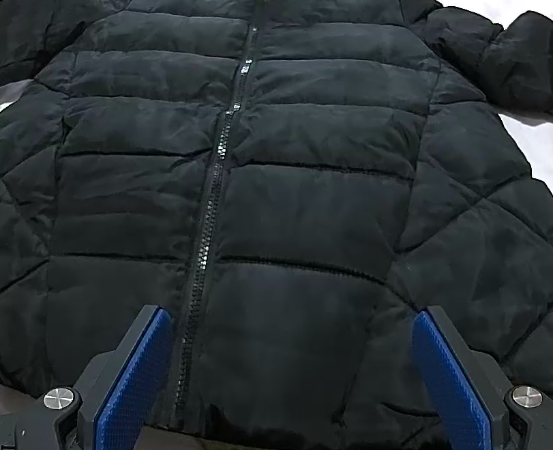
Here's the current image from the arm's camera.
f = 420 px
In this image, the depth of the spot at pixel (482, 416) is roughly 3 inches.
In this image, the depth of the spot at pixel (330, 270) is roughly 9 inches.
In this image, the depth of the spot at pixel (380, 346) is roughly 8 inches.
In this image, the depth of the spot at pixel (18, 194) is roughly 10 inches.
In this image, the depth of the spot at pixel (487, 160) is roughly 11 inches.
